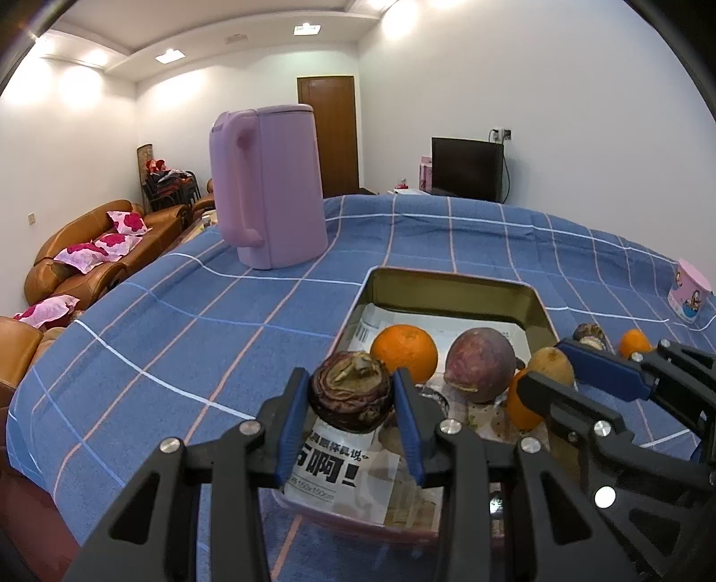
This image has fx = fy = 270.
> Which of the dark wrinkled fruit at (351, 391) or the purple kettle at (262, 152) could be photographed in full against the smaller backdrop?
the dark wrinkled fruit
> Is it a mistake to try to cover the dark wrinkled fruit at (351, 391) with a cloth cut exactly to the outline of the purple kettle at (262, 152)?
no
